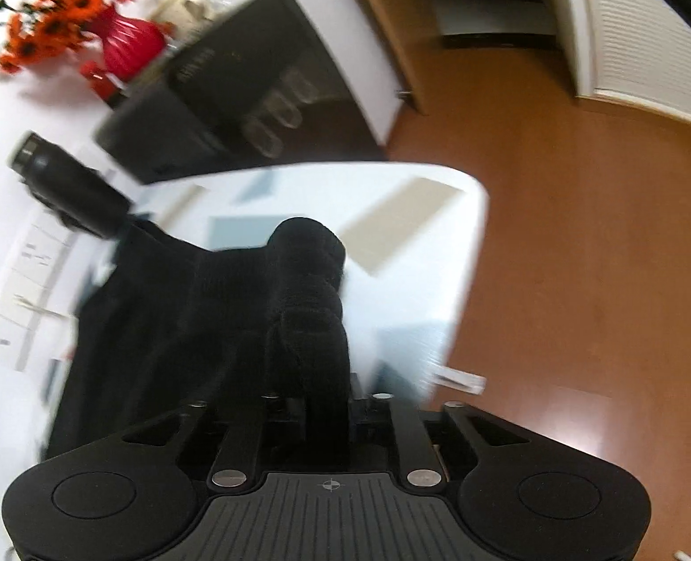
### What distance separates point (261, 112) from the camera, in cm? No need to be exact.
About 41 cm.

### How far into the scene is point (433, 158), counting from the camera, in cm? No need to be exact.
Estimated at 127 cm.

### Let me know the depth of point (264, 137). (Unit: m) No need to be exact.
Roughly 0.43 m.

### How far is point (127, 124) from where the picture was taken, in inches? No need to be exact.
Its depth is about 14 in.

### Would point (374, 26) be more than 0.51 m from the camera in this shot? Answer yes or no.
yes

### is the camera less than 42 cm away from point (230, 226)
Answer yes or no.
yes

